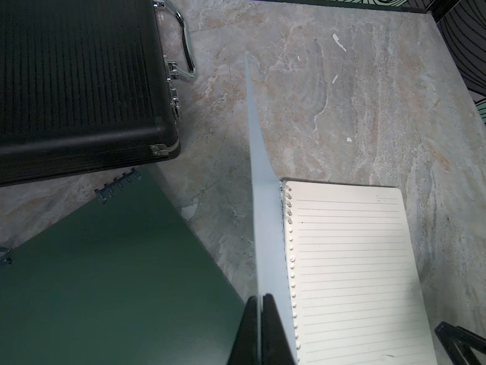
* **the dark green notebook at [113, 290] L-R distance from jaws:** 14.0cm left
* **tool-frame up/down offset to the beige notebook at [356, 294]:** 13.1cm down
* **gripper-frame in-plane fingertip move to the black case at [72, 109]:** 16.0cm left; 6.3cm up
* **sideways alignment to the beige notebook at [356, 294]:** 11.4cm right
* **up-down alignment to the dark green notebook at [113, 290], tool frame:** 8.3cm down
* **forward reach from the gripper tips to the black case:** 12.0cm
